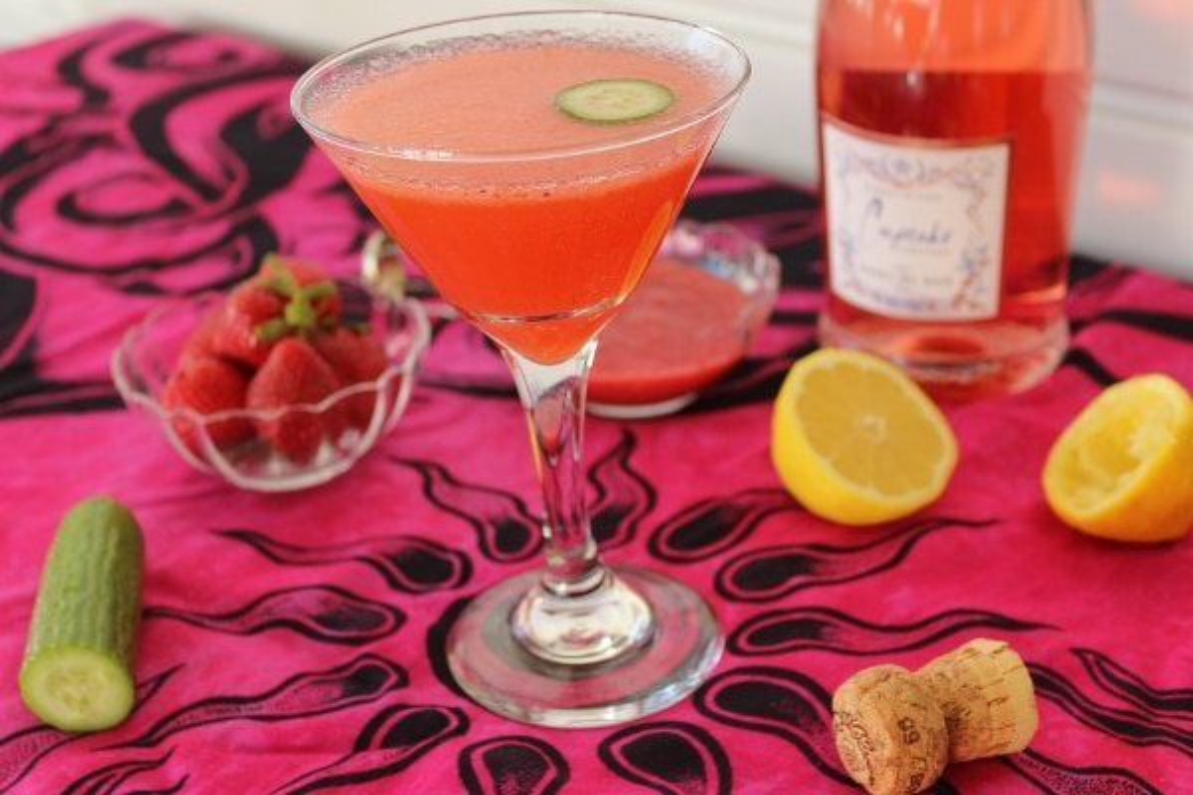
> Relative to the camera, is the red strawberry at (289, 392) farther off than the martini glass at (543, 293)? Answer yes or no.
Yes
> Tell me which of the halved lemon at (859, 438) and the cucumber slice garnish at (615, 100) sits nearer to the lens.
The cucumber slice garnish
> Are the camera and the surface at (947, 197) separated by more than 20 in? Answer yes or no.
Yes
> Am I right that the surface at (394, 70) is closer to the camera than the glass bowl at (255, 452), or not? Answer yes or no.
Yes
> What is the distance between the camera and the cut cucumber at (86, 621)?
66.8 cm
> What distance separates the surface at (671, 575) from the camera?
71.6 cm
